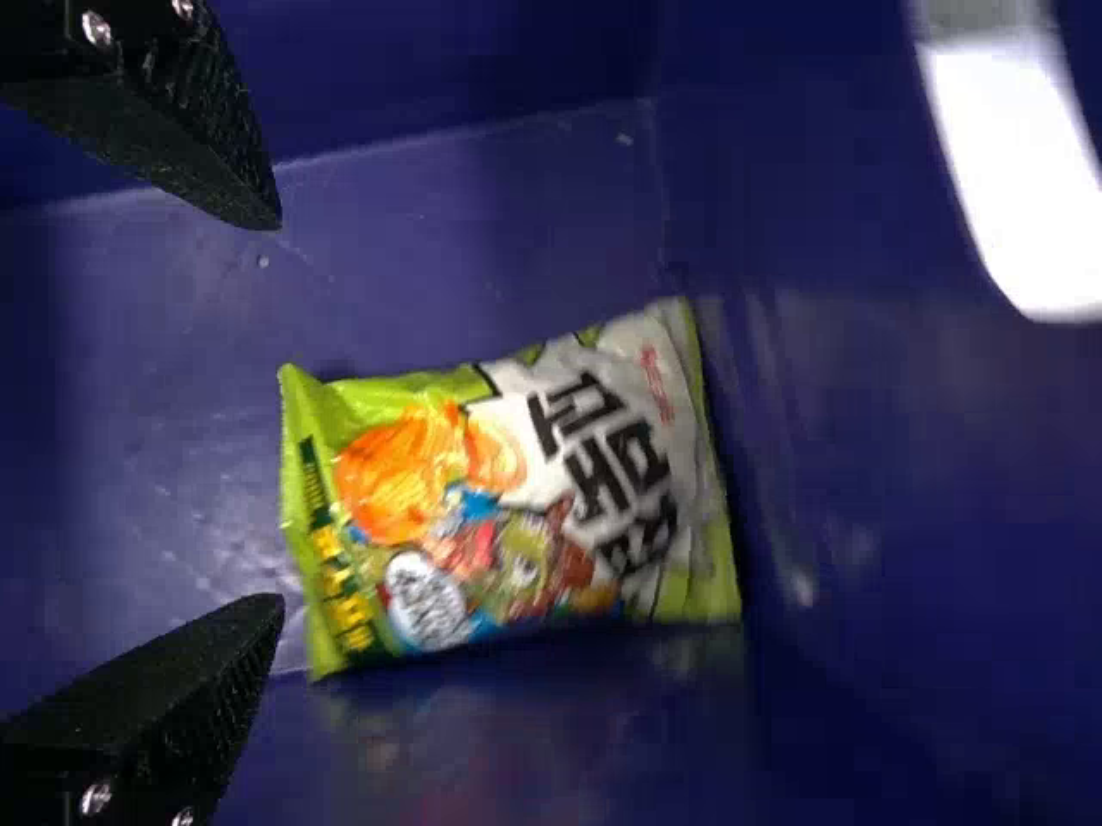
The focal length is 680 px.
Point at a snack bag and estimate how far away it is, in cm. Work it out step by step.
Position in the image: (472, 503)
Edges: (284, 531), (713, 457)
Span in the image = √((713 - 284)² + (531 - 457)²) = 435 px
Actual span ≈ 22.8 cm
Distance from the camera = focal length · actual span / span in the image = 680 · 22.8 / 435 = 35.6 cm
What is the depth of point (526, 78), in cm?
38.2
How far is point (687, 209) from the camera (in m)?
0.37
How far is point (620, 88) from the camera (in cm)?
40.0
